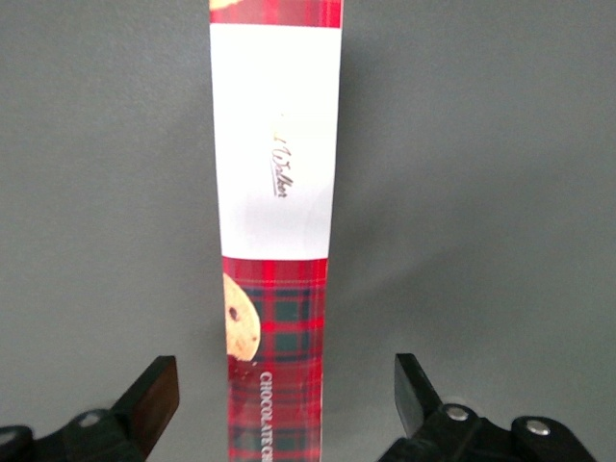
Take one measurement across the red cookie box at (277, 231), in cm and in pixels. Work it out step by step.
Actual span ≈ 3.9 cm
Edge pixels: (220, 231), (329, 231)
Span in pixels = 329 − 220 = 109 px
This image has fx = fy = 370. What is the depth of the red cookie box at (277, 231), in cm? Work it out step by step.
Depth = focal length × actual span ÷ span in pixels = 370 × 3.9 ÷ 109 = 13.2 cm
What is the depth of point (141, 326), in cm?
23.5
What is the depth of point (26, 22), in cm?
18.7
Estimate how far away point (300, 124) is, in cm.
12.2
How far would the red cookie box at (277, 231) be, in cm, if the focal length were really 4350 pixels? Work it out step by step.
Depth = focal length × actual span ÷ span in pixels = 4350 × 3.9 ÷ 109 = 155.6 cm
